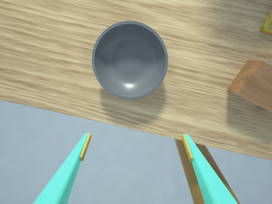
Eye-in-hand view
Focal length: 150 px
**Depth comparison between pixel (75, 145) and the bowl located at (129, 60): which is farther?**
Pixel (75, 145) is further away.

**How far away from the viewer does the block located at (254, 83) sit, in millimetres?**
182 millimetres.

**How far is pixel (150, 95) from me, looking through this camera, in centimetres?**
The depth is 22.2 centimetres.

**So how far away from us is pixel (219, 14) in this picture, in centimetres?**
That's 18.3 centimetres.

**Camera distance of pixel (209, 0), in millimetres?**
179 millimetres.

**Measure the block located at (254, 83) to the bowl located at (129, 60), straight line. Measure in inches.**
Best guess: 6.0 inches.

